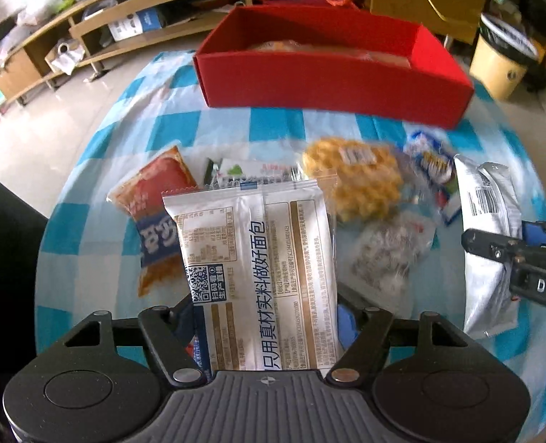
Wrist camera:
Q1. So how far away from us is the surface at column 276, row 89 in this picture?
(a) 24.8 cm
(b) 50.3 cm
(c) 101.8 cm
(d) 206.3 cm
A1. (a) 24.8 cm

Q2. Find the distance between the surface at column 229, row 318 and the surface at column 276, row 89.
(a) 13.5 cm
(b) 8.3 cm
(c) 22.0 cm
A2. (c) 22.0 cm

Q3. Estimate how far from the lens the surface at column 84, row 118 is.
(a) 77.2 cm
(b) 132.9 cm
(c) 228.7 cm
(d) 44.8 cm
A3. (a) 77.2 cm

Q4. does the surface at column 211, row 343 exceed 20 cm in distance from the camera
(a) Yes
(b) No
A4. (b) No

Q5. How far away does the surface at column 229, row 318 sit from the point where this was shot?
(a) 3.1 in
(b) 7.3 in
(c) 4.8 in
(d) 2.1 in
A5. (c) 4.8 in

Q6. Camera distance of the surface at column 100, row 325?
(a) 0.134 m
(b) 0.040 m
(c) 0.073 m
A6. (c) 0.073 m

